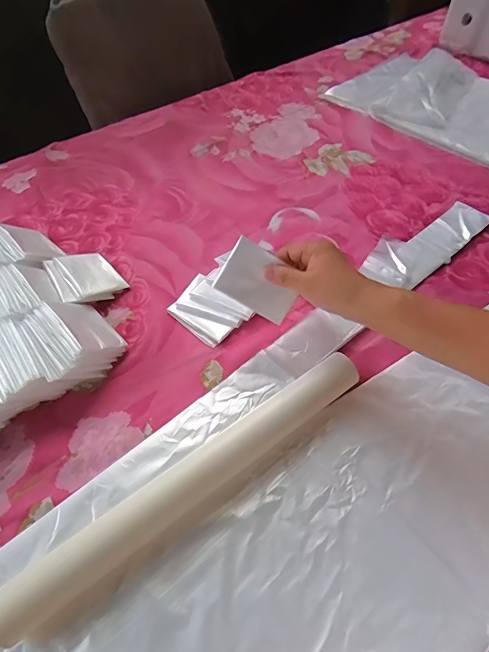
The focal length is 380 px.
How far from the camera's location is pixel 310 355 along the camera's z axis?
17.49 inches

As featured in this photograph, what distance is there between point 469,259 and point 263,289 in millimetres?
328

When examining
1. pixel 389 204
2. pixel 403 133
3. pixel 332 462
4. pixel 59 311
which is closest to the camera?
pixel 332 462

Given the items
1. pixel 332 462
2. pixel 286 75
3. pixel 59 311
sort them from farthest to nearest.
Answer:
pixel 286 75
pixel 59 311
pixel 332 462

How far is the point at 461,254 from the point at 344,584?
0.451m

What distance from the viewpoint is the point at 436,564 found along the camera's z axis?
0.324m

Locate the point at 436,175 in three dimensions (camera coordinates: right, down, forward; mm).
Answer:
(329, -258, 657)

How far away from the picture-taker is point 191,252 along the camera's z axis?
54.6cm

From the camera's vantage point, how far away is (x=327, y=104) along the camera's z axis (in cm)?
79.1

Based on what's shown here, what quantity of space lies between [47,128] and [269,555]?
1657 mm

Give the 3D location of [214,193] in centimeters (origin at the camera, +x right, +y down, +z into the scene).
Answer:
(-4.9, -21.7, 62.4)

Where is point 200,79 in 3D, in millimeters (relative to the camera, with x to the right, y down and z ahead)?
(-115, -644, 998)

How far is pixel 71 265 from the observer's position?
498 millimetres

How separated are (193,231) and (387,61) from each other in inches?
27.32

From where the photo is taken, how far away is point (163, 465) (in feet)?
1.211

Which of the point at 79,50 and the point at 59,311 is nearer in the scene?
the point at 59,311

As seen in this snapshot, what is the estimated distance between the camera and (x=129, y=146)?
694 millimetres

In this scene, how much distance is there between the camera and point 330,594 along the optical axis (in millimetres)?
311

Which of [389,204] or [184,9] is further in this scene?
[184,9]

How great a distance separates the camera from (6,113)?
1.351m

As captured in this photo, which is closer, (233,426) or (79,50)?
(233,426)

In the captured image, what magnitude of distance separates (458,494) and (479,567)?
0.189 feet

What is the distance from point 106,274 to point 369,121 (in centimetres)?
60.2
